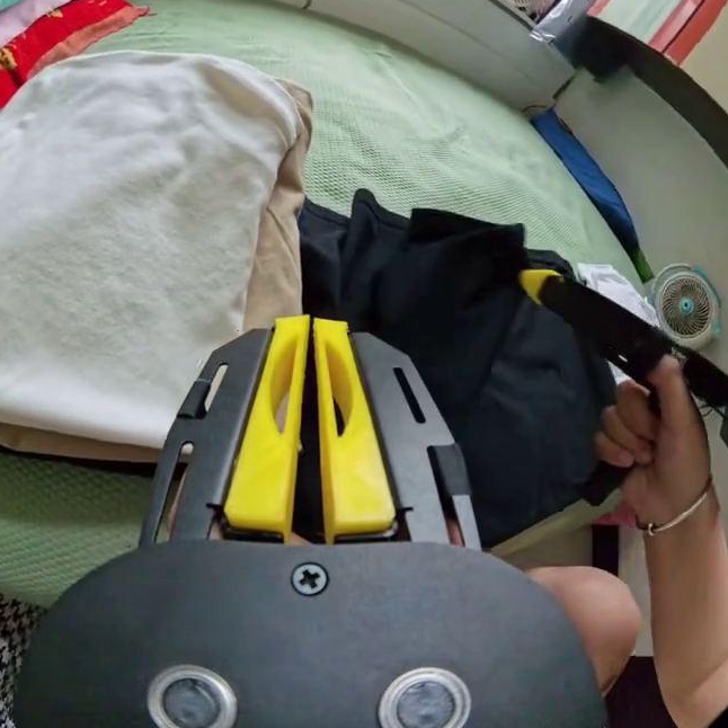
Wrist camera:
Operator: i need the depth for the spot at pixel [281, 252]
In cm, please. Number only.
Robot: 21.0
Operator: Which one is closer up, the spot at pixel [114, 252] or the spot at pixel [219, 92]?
Robot: spot at pixel [114, 252]
Operator: Does the spot at pixel [499, 542] appear deeper in the image than the spot at pixel [362, 423]? Write 1 for yes and 0 for no.
Robot: 1
Operator: Could you estimate how far the spot at pixel [260, 133] is from the camera? In cm, please. Number only.
Robot: 18.3
Operator: Give me the depth of the spot at pixel [236, 503]. In cm, please. Number only.
Robot: 6.3
Operator: Kindly provide the distance between the spot at pixel [281, 252] and the spot at pixel [260, 133]. In cm, please. Number only.
Robot: 9.3
